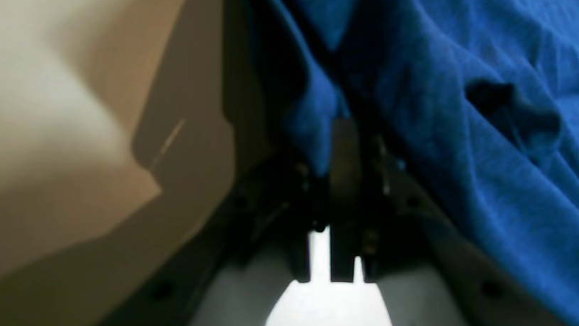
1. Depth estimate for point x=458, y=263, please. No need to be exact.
0.06 m.
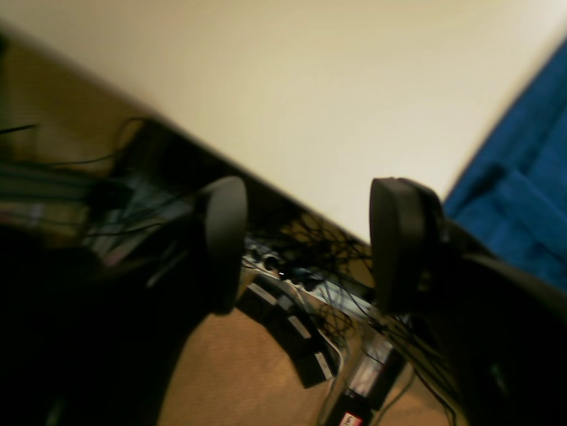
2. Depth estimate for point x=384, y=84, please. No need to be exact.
0.21 m.
